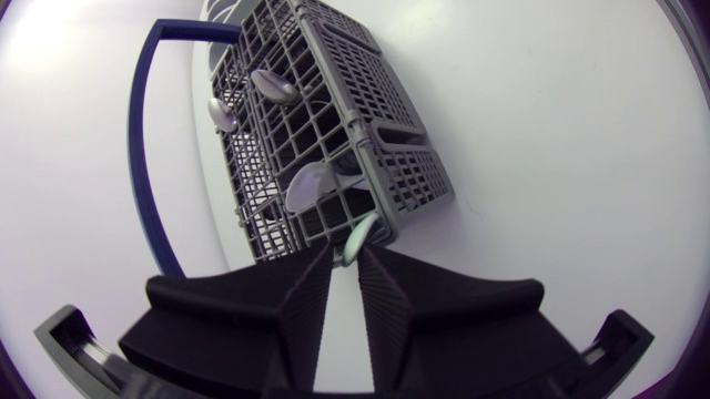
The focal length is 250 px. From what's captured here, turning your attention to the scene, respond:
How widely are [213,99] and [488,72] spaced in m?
0.25

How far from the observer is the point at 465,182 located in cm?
20.2

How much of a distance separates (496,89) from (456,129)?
0.170ft

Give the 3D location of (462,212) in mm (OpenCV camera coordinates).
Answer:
(105, 28, 206)

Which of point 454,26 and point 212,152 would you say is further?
point 212,152

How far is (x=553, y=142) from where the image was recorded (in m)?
0.15

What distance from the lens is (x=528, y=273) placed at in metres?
0.17

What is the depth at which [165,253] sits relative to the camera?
0.11m

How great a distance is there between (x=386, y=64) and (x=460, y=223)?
0.17 m

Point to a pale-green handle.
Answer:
(359, 235)

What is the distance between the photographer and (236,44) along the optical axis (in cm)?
20.7

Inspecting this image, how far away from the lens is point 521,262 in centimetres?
17.1

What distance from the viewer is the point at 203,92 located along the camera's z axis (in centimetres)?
57.2

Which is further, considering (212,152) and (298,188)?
(212,152)

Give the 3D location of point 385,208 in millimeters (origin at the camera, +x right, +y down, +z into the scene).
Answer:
(19, 13, 116)

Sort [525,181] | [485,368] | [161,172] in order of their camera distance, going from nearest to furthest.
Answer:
[485,368] → [525,181] → [161,172]

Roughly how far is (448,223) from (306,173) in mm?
146

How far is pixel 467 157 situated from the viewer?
7.83 inches
